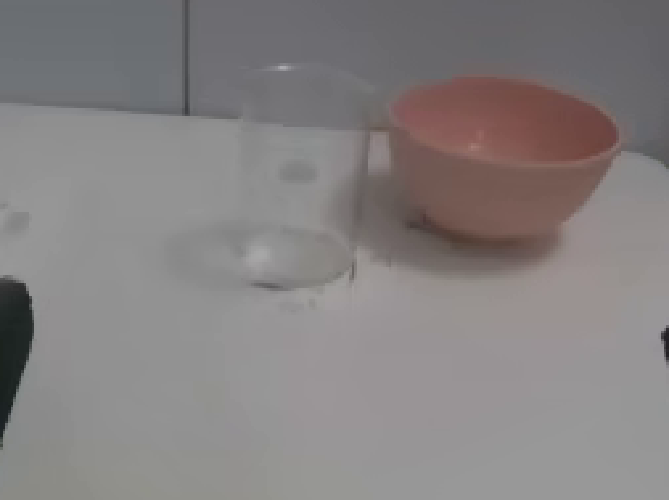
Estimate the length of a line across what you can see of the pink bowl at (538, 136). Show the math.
Physical size ≈ 12.7 cm
Edges: (392, 158), (612, 158)
Size in pixels = 612 − 392 = 220 px
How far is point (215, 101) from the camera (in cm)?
69.1
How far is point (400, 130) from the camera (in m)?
0.513
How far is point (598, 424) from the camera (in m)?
0.423
